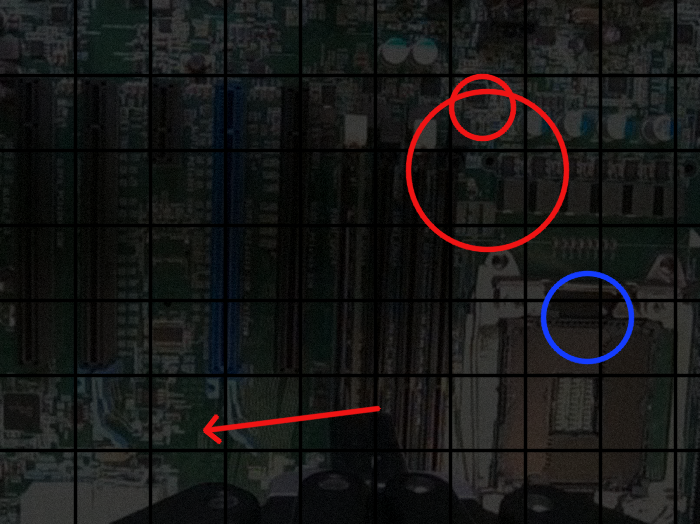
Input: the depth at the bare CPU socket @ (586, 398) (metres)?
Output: About 0.233 m from the camera.
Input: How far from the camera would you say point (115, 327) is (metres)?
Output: Maybe 0.219 m.
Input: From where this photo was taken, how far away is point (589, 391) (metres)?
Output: The depth is 0.233 m.
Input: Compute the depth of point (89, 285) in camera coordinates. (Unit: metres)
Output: I'd say 0.209 m.
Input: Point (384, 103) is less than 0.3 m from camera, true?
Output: Yes
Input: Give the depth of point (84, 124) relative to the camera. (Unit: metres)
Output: I'd estimate 0.203 m.
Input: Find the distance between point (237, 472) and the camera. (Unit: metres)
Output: Roughly 0.228 m from the viewpoint.
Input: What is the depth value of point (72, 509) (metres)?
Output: It's roughly 0.219 m from the lens.
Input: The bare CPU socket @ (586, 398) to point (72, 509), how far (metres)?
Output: Around 0.173 m.
